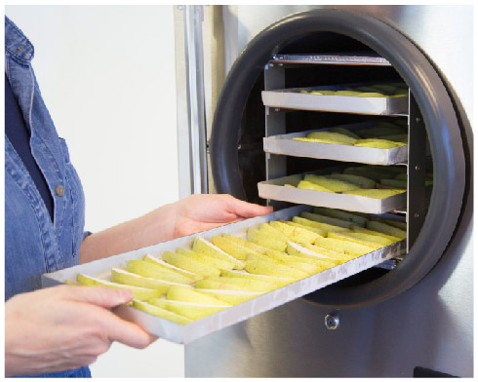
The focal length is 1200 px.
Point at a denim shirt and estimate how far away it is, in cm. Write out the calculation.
Location: (22, 193)
Opposite edges: (5, 18), (55, 374)
Span in the image = √((55 − 5)² + (374 − 18)²) = 359 px
Actual span ≈ 43.9 cm
Depth = focal length × actual span / span in the image = 1200 × 43.9 / 359 = 146.7 cm
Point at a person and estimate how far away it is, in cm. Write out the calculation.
Location: (63, 237)
Opposite edges: (11, 20), (90, 374)
Span in the image = √((90 − 11)² + (374 − 20)²) = 363 px
Actual span ≈ 43.5 cm
Depth = focal length × actual span / span in the image = 1200 × 43.5 / 363 = 143.8 cm
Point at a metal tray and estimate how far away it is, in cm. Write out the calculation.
Location: (232, 311)
Opposite edges: (45, 285), (402, 249)
Span in the image = √((402 − 45)² + (285 − 249)²) = 359 px
Actual span ≈ 40.0 cm
Depth = focal length × actual span / span in the image = 1200 × 40.0 / 359 = 133.7 cm
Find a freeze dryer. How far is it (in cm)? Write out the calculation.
Location: (436, 219)
Opposite edges: (331, 9), (369, 374)
Span in the image = √((369 − 331)² + (374 − 9)²) = 367 px
Actual span ≈ 48.7 cm
Depth = focal length × actual span / span in the image = 1200 × 48.7 / 367 = 159.2 cm
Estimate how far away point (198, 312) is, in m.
1.29
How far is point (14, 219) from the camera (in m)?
1.41
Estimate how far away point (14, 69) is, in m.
1.47
